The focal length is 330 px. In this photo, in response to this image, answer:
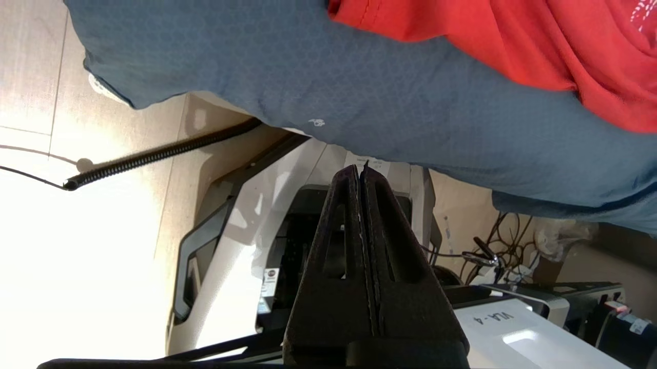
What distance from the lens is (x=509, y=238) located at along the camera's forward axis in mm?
1308

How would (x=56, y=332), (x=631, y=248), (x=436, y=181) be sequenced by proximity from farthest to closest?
1. (x=631, y=248)
2. (x=436, y=181)
3. (x=56, y=332)

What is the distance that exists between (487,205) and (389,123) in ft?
3.425

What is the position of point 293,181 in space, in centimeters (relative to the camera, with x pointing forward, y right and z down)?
(54.6, -5.5, -1.3)

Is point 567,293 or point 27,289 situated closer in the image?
point 567,293

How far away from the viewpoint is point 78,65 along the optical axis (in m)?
0.571

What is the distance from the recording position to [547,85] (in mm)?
245

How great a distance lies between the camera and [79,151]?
0.608m

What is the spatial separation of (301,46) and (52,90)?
0.602 meters

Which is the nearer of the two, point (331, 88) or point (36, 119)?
point (331, 88)

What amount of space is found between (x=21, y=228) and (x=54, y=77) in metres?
0.283

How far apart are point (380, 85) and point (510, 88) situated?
4.22 inches

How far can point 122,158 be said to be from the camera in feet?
2.108

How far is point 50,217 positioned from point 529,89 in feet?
2.559

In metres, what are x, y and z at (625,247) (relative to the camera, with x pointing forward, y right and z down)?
(1.246, 1.137, 0.221)

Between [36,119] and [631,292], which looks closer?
[36,119]

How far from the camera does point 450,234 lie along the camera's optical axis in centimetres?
113.2

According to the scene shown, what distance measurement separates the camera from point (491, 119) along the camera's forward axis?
0.267 metres

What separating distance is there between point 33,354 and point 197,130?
1.888 feet

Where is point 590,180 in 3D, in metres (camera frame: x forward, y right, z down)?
(0.384, 0.308, -0.011)

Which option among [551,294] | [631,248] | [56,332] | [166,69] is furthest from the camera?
[631,248]

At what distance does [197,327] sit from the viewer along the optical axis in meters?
0.559

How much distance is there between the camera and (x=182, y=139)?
2.231 feet
